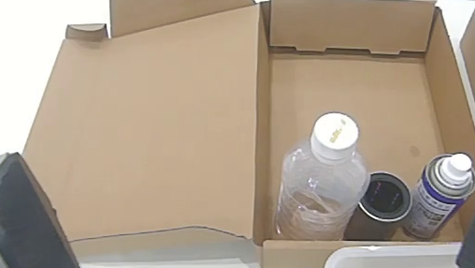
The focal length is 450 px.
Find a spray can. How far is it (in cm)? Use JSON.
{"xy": [448, 180], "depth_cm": 37.0}
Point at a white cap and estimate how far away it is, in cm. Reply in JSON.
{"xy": [336, 135], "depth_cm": 29.7}
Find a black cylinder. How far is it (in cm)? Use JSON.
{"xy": [385, 203], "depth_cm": 41.2}
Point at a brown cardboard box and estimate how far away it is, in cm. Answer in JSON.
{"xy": [165, 128], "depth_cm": 47.5}
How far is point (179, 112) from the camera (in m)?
0.482
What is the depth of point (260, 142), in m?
0.455
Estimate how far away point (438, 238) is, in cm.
44.9
